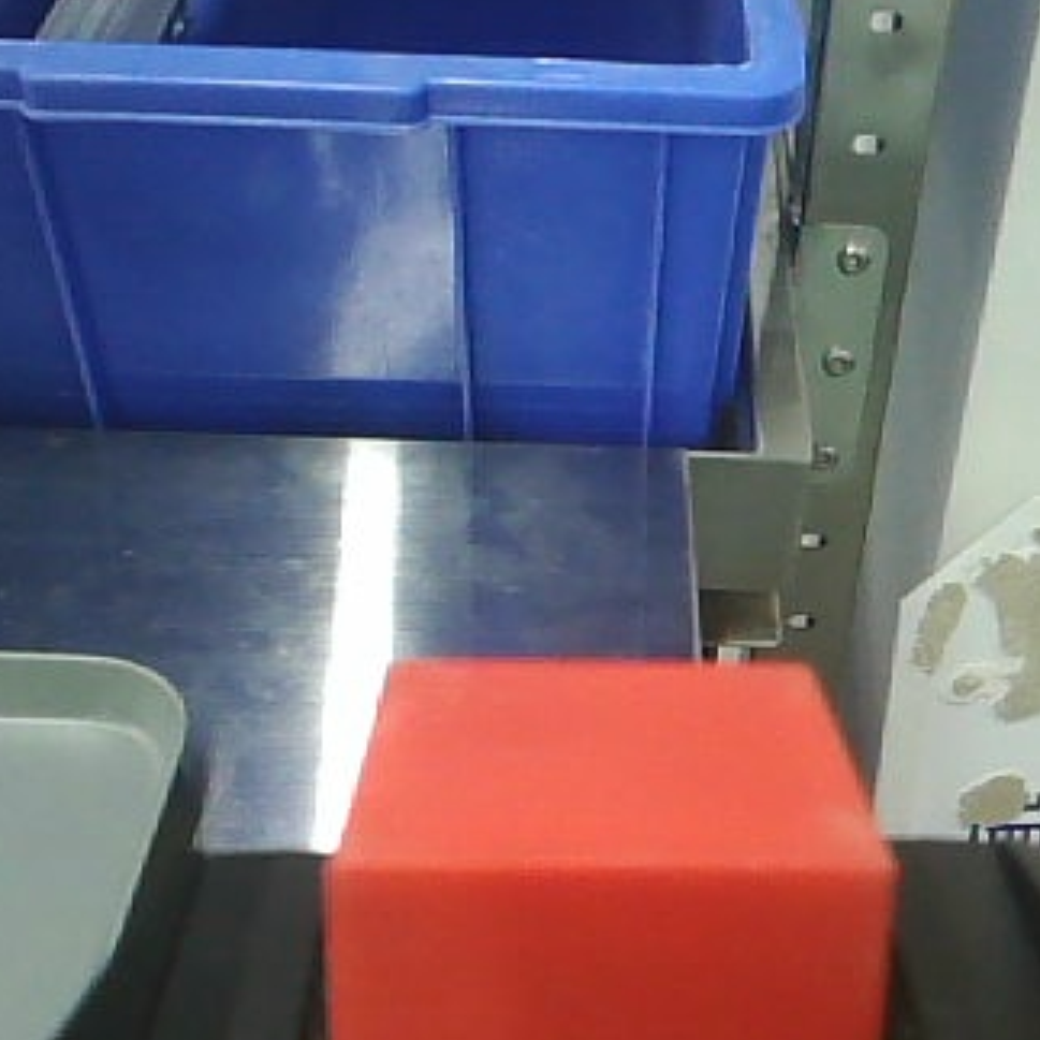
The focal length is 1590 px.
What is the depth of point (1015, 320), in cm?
76.9
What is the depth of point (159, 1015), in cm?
8.8
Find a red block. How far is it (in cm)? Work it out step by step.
Location: (613, 874)
Edges: (330, 994), (883, 994)
Apparent span = 883 - 330 = 553 px
Real span ≈ 3.1 cm
Distance from the camera = focal length · real span / apparent span = 1590 · 3.1 / 553 = 8.9 cm
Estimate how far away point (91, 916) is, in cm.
37.7
